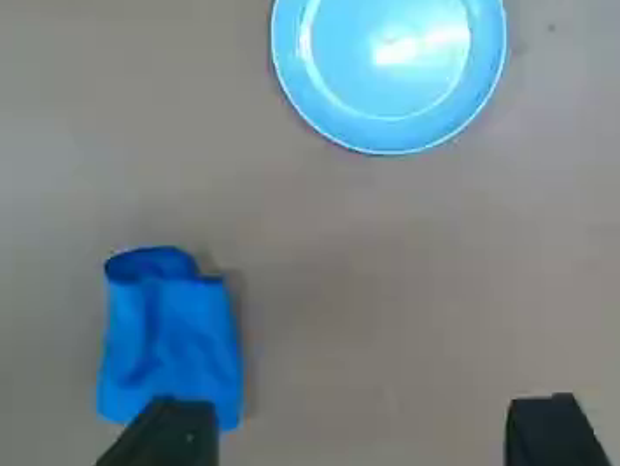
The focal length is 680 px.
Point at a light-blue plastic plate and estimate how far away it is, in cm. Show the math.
Pixel: (387, 13)
Edge pixels: (272, 35), (505, 35)
Span in pixels = 505 − 272 = 233 px
Physical span ≈ 19.7 cm
Depth = focal length × physical span / span in pixels = 680 × 19.7 / 233 = 57.5 cm
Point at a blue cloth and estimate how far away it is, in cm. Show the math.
Pixel: (172, 330)
Edge pixels: (108, 332), (237, 341)
Span in pixels = √((237 − 108)² + (341 − 332)²) = 129 px
Physical span ≈ 11.2 cm
Depth = focal length × physical span / span in pixels = 680 × 11.2 / 129 = 59.0 cm
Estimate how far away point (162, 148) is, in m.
0.602
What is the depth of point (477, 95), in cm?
58.0
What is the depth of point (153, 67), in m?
0.591
